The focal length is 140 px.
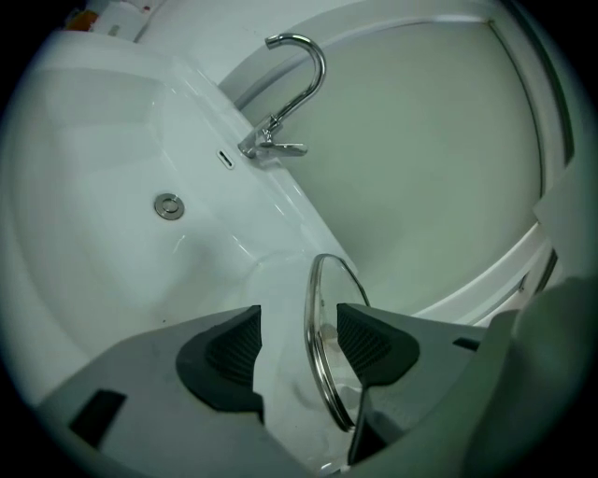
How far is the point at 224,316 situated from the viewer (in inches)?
2.63

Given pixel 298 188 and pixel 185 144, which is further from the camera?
pixel 298 188

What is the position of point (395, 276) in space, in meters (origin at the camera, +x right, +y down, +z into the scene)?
(0.525, 0.211, 0.671)

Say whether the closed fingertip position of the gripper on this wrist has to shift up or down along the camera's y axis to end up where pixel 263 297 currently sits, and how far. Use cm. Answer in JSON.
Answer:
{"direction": "down", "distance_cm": 7.5}

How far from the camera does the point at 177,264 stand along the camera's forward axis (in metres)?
0.208

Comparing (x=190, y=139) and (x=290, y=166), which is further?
(x=290, y=166)

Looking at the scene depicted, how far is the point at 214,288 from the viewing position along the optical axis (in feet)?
0.809

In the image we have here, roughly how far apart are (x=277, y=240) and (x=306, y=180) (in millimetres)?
290

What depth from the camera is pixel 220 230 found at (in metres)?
0.305

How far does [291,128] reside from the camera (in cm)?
43.2

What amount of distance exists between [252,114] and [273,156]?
0.345 meters

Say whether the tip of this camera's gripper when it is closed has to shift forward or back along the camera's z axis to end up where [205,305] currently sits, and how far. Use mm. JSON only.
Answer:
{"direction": "forward", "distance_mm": 109}

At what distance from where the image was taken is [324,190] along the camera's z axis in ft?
1.717

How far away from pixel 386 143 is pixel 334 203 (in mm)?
303

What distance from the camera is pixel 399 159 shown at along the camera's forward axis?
0.429m

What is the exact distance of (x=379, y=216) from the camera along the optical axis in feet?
1.768

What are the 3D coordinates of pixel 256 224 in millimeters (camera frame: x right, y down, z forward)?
(-102, -33, 327)

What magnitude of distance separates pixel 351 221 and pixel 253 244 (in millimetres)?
412

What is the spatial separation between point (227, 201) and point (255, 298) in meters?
0.225

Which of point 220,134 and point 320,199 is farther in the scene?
point 320,199

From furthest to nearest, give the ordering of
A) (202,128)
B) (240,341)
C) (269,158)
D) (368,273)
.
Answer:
(368,273) → (269,158) → (202,128) → (240,341)

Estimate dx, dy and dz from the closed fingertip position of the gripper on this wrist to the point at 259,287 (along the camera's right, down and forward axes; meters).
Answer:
(-0.098, 0.056, 0.191)

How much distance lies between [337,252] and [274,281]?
0.776 feet

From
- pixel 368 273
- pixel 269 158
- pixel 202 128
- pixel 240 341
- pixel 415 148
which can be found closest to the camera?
pixel 240 341

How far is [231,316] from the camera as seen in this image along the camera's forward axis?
6.7 cm

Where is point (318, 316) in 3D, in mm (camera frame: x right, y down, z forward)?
(19, 77, 129)

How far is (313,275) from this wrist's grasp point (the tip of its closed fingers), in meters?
0.065
